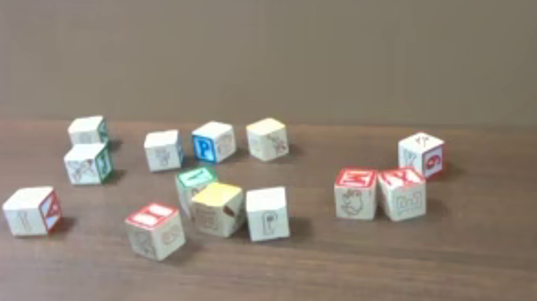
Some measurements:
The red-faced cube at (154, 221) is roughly 40 mm across.
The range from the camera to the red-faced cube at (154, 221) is 441 mm.
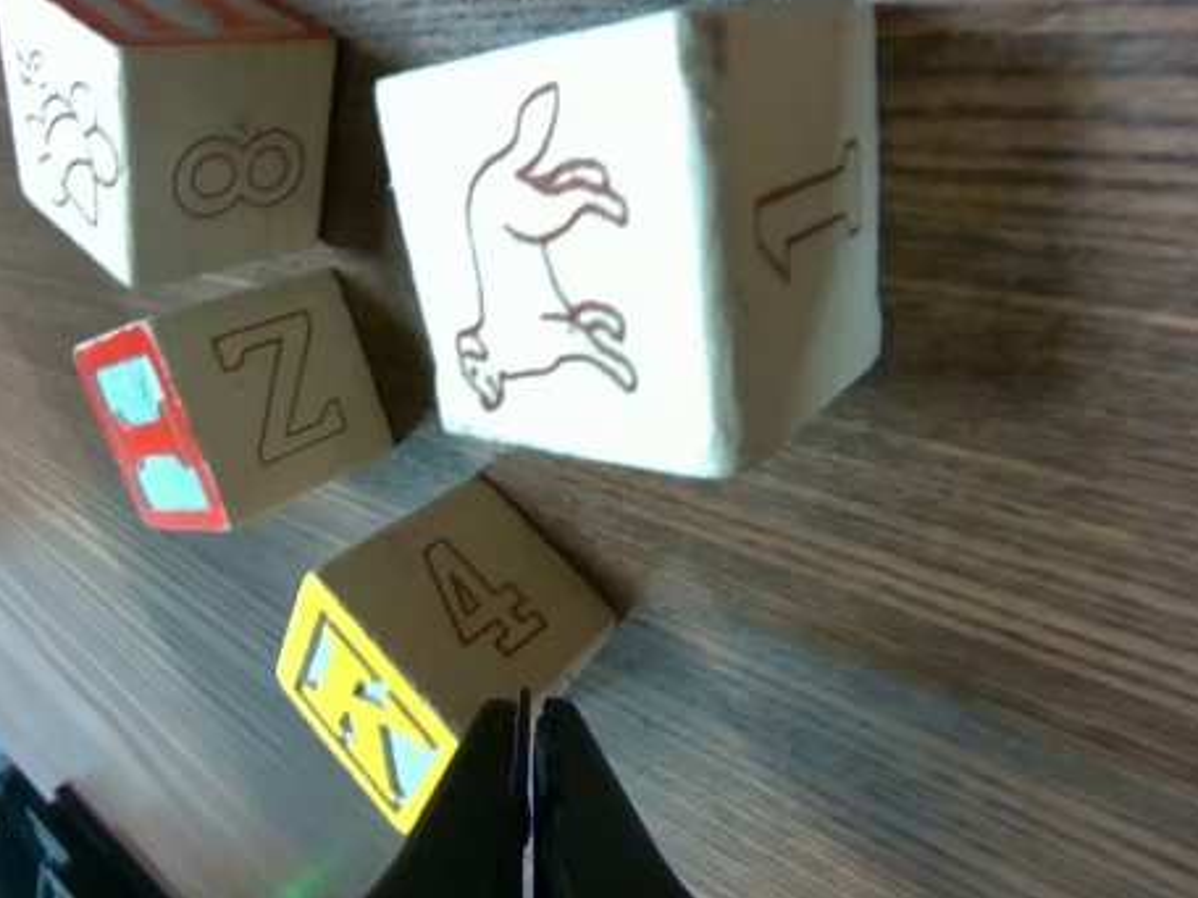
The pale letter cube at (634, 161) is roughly 39 mm across.
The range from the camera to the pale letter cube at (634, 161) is 54 mm.
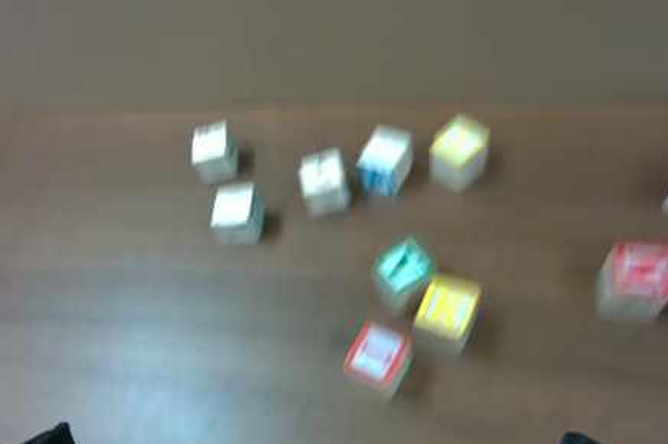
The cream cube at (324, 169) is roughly 33 mm across.
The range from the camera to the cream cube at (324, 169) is 378 mm.
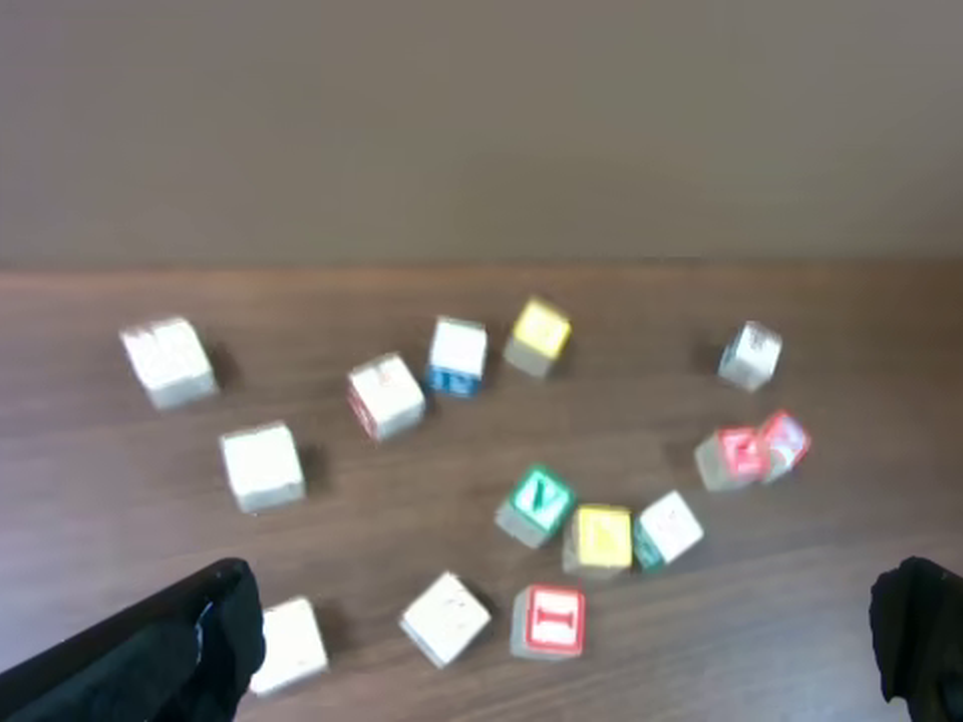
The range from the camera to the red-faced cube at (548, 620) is 326 mm.
